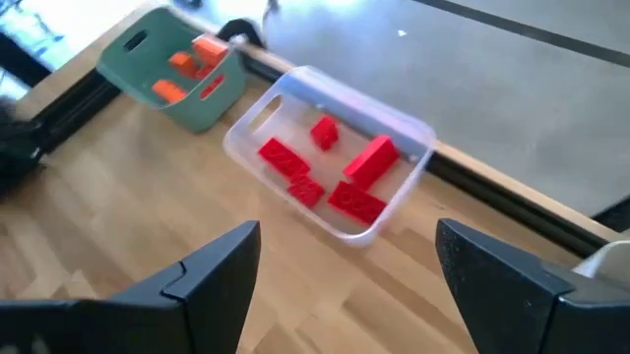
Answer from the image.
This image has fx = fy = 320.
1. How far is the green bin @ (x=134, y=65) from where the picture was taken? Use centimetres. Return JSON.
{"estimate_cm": 51.1}
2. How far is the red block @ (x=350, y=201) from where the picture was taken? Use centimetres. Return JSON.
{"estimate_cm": 35.2}
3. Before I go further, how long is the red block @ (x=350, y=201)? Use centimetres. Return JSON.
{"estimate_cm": 5.5}
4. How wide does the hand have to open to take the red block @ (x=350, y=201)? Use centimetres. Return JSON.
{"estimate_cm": 3.0}
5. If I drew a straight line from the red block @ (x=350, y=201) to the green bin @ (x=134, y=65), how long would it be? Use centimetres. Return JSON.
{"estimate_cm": 42.4}
